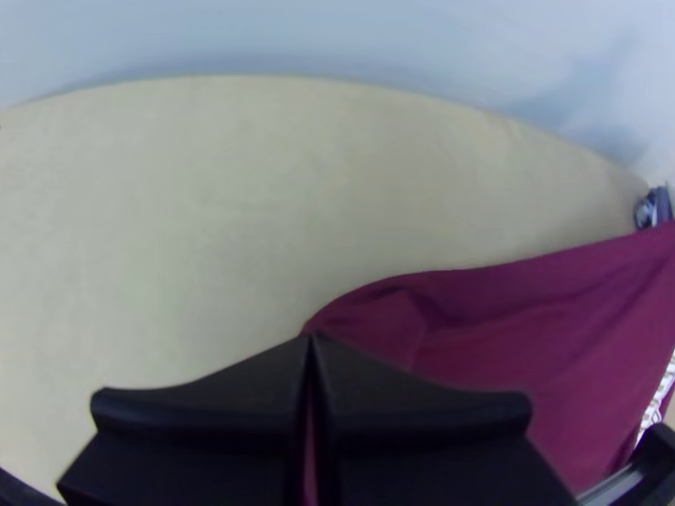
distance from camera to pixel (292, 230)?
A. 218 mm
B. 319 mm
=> A.
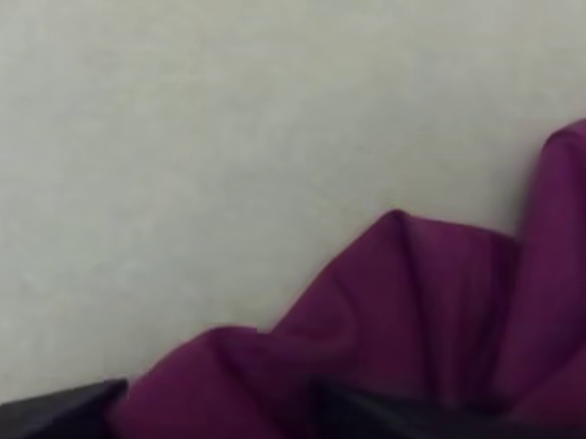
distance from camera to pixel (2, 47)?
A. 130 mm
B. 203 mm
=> A.
